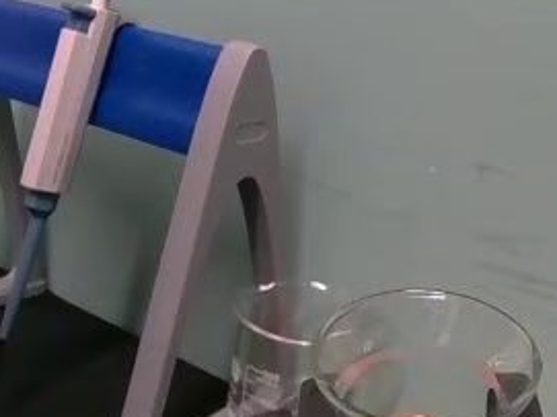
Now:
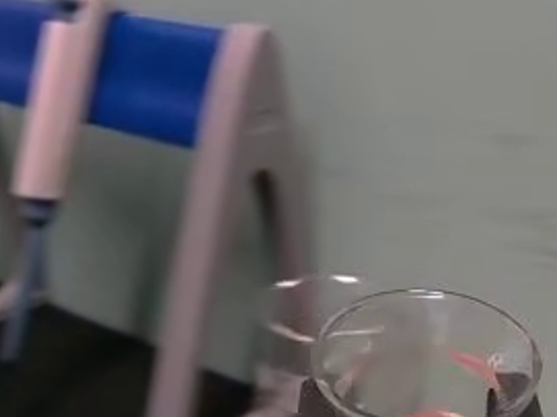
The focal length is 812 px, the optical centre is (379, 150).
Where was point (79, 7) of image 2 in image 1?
[90, 17]
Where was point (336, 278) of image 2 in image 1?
[313, 284]
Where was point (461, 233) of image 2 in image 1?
[430, 249]
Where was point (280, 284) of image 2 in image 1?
[262, 287]
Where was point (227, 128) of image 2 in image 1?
[215, 137]
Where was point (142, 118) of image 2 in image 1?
[141, 123]
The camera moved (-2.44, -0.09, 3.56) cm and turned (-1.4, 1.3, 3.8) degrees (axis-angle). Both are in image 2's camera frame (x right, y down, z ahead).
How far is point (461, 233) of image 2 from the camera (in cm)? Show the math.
Same point in image 1: (430, 249)
Lens distortion: small
Corrected for the turn = (430, 249) rotated by (1.4, -1.3, -3.8) degrees = (417, 226)
Parallax in x = 417 - 461 = -44 px
Pixels from centre = 417 - 379 = 38 px
Depth = (focal length · move right - pixels from centre · move ahead) / parallax = (812 · (-2.44) - 38 · 3.56) / (-44) = (-1981.28 - 135.28) / (-44) = -2116.56 / (-44) = 48.1 cm
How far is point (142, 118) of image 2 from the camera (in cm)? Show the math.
Same point in image 1: (141, 123)
Lens distortion: small
Corrected for the turn = (141, 123) rotated by (1.4, -1.3, -3.8) degrees = (119, 119)
Parallax in x = 119 - 142 = -23 px
Pixels from centre = 119 - 379 = -260 px
Depth = (focal length · move right - pixels from centre · move ahead) / parallax = (812 · (-2.44) - (-260) · 3.56) / (-23) = (-1981.28 - (-925.6)) / (-23) = -1055.68 / (-23) = 45.9 cm
